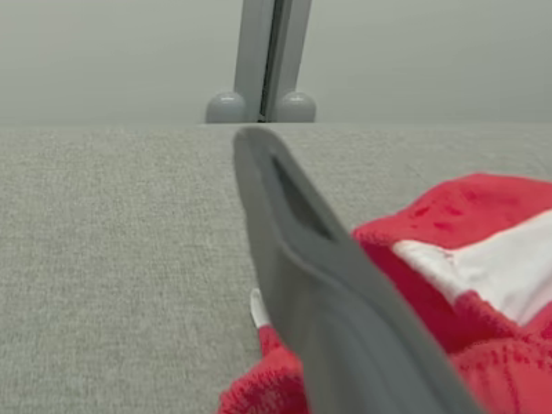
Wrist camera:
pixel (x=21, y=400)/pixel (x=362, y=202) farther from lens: pixel (x=362, y=202)
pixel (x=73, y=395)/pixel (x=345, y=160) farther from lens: pixel (x=345, y=160)
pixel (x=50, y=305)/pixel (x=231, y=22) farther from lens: pixel (x=231, y=22)
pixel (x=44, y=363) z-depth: 9 inches
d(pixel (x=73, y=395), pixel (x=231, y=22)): 18 inches
